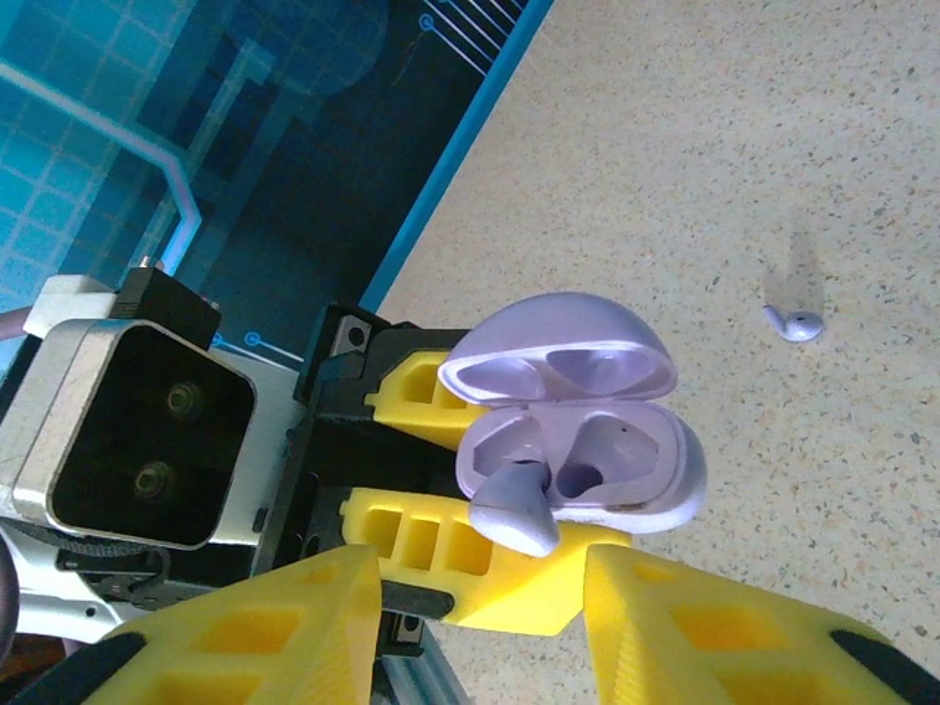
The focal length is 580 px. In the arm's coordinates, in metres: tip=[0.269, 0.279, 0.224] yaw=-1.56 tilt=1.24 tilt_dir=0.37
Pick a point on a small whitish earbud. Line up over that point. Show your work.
Small whitish earbud: at (801, 326)
Where the gripper would land: (891, 684)
Error right in the image ≈ 0.024 m (as if seen from straight overhead; perspective puts the point's pixel left of the landing spot)
Error up in the image ≈ 0.150 m
Image right, in the arm's axes = (cos(yaw), sin(yaw)) = (cos(-1.56), sin(-1.56)) = (0.011, -1.000)
Image up, in the arm's axes = (-sin(yaw), cos(yaw)) = (1.000, 0.011)
Move = error right · image right + error up · image up = 0.024 · (0.011, -1.000) + 0.150 · (1.000, 0.011) = (0.150, -0.022) m
New position = tip + move = (0.269, 0.279) + (0.150, -0.022) = (0.419, 0.257) m
Length of the move = √(0.150² + (-0.022)²) = 0.152 m
Lined up to begin with (within 0.02 m)? 0.152 ≥ 0.02, so no
